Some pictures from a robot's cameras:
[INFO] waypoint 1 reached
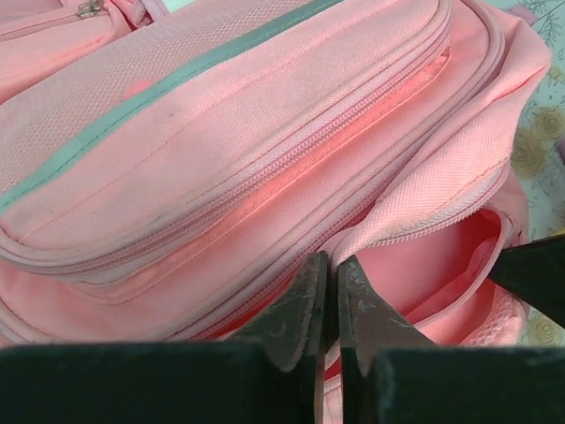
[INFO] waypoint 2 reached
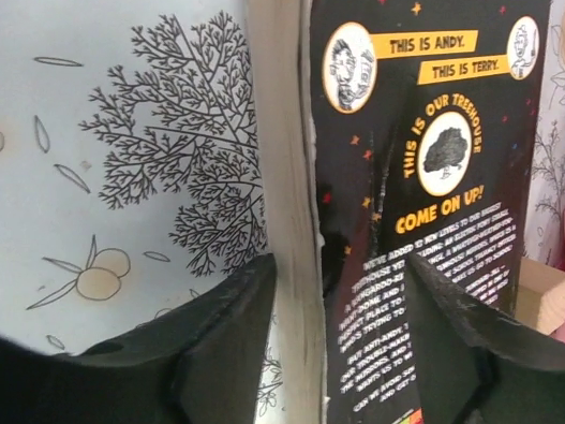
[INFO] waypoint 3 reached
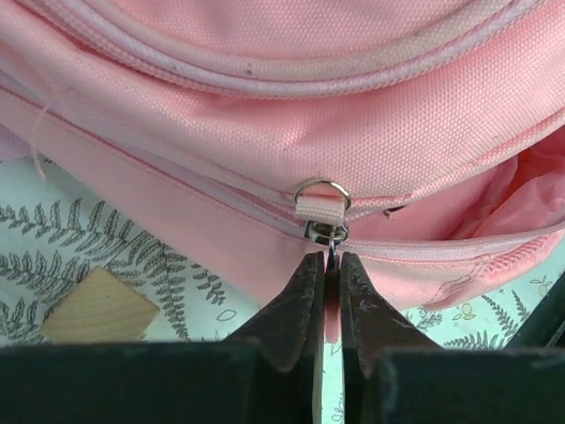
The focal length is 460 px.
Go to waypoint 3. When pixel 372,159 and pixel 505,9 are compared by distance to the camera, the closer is pixel 505,9.
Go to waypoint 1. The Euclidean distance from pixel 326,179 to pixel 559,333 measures 263 mm.
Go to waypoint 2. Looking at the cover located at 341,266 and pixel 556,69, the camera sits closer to the cover located at 341,266.
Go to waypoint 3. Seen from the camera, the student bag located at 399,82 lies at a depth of 116 mm.
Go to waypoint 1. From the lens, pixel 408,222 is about 146 mm away.
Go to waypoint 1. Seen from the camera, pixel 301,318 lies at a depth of 90 mm.
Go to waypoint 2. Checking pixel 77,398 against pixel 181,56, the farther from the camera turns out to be pixel 181,56.
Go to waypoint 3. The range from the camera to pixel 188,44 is 120 mm.
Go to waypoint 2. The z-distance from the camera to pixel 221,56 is 128 mm.
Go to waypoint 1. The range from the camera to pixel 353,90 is 164 mm.
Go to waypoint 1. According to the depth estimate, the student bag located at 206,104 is 169 mm from the camera.
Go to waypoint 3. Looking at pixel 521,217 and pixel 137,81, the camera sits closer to pixel 137,81.
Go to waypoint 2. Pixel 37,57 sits 107 mm from the camera.
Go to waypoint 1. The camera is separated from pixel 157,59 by 183 mm.
